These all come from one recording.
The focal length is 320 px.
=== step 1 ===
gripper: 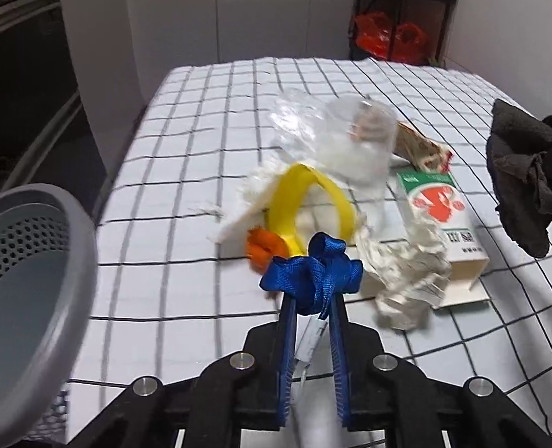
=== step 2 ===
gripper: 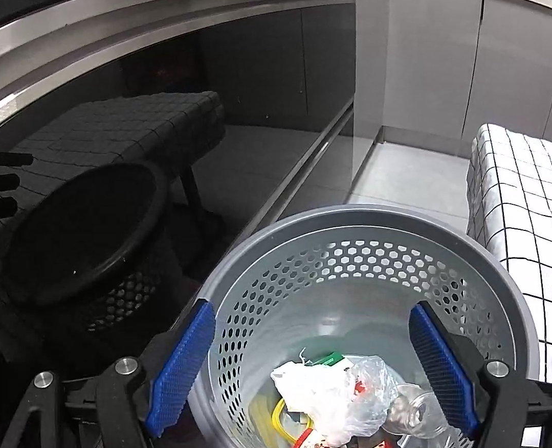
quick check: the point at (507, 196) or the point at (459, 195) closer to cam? The point at (507, 196).
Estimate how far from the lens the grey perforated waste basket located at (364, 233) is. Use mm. 303 millimetres.
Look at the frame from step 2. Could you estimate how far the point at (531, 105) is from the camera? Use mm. 847 millimetres.
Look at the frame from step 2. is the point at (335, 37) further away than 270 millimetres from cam Yep.
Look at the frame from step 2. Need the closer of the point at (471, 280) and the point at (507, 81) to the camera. The point at (471, 280).
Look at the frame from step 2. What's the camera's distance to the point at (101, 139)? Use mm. 192 millimetres.
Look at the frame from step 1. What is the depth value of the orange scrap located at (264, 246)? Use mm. 212 millimetres.
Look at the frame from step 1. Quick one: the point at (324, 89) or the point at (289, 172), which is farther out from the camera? The point at (324, 89).
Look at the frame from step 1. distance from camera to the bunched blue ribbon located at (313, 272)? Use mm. 117 millimetres.
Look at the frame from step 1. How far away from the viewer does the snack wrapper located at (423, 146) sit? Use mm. 266 millimetres.
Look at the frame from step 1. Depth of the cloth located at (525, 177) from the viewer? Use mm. 136 millimetres.
